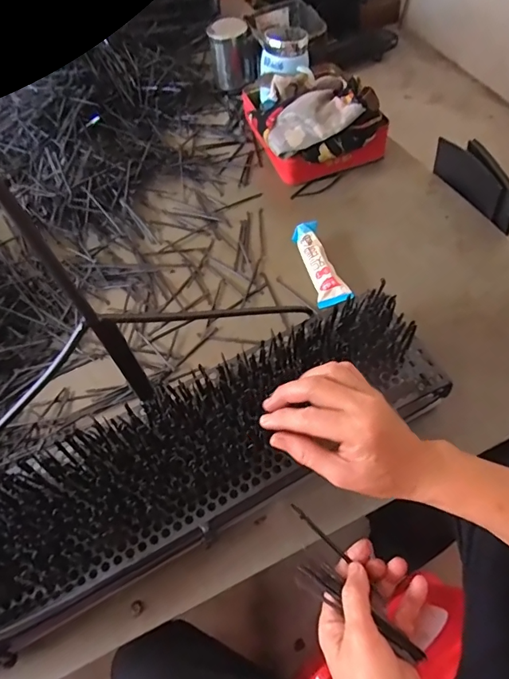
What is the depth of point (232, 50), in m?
0.867
